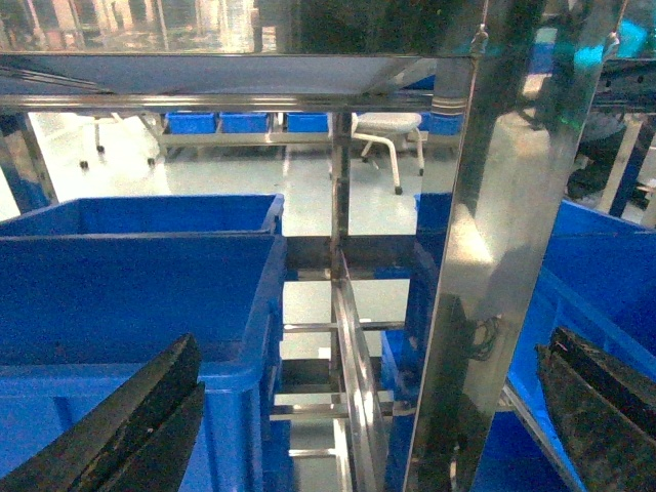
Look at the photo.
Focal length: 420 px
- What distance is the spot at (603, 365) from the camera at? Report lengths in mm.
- 81 mm
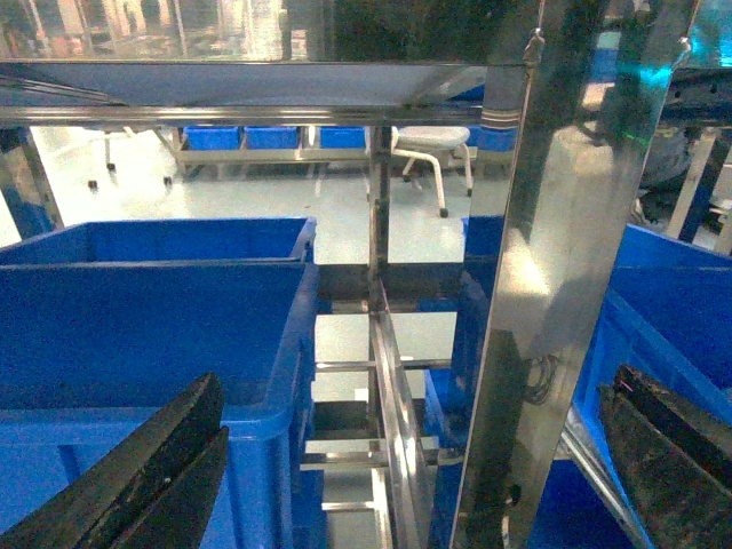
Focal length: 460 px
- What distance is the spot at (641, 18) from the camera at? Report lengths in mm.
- 107 mm
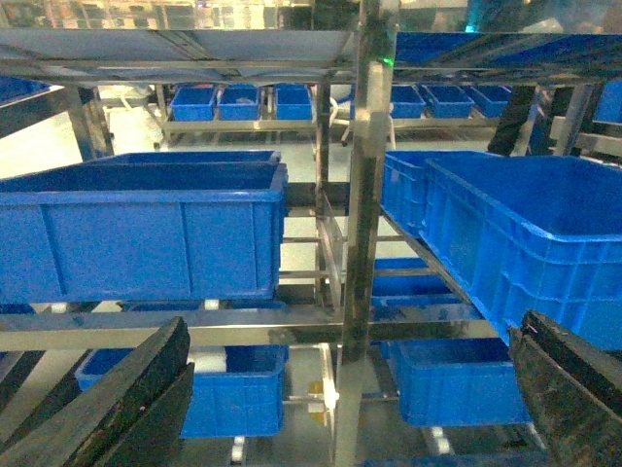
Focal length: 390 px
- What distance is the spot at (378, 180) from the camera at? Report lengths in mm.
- 454 mm
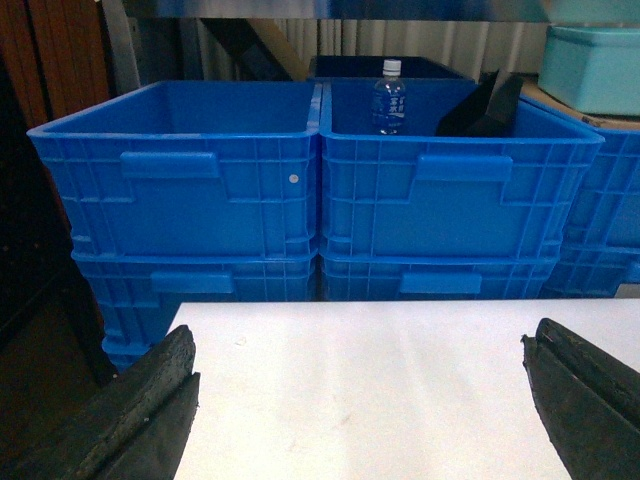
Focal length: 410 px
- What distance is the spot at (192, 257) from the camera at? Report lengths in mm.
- 499 mm
